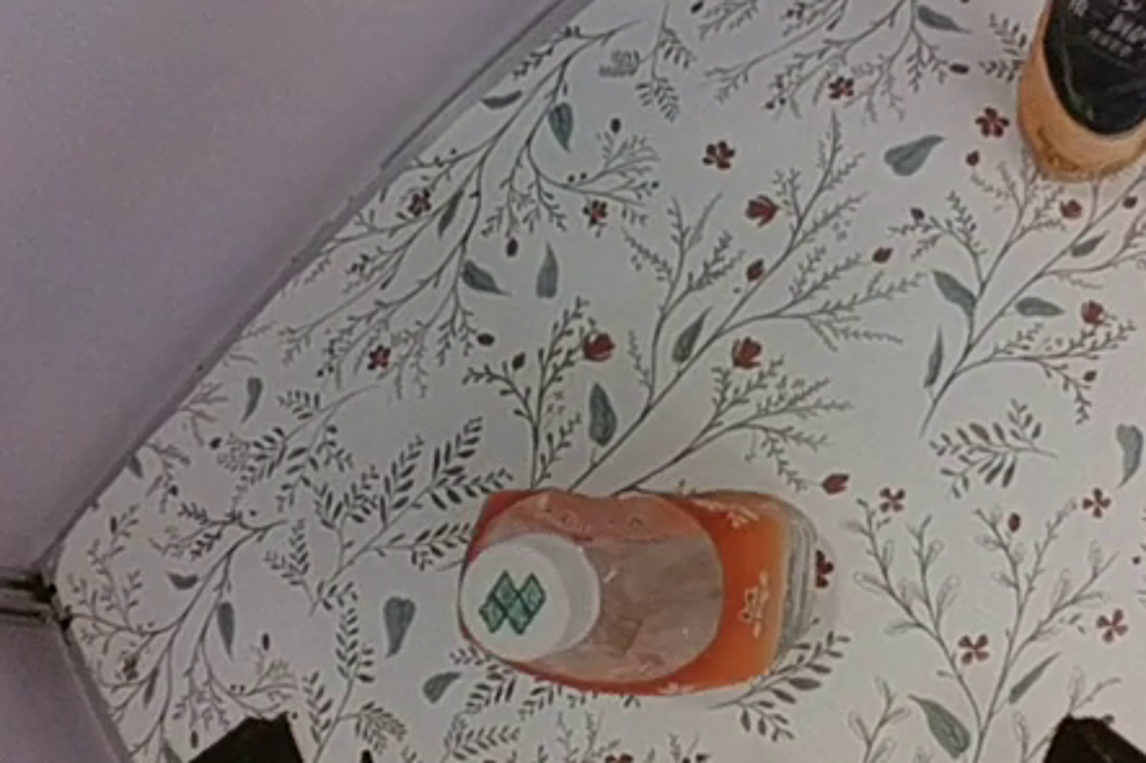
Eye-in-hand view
how wide the white cap at (529, 596) is, in centimetres? Tell me briefly.
The physical width of the white cap at (529, 596) comes out to 3.5 centimeters.
If I'm looking through this camera, how far away is the white cap at (529, 596), in centimetres? Tell me briefly.
The white cap at (529, 596) is at a depth of 19.9 centimeters.
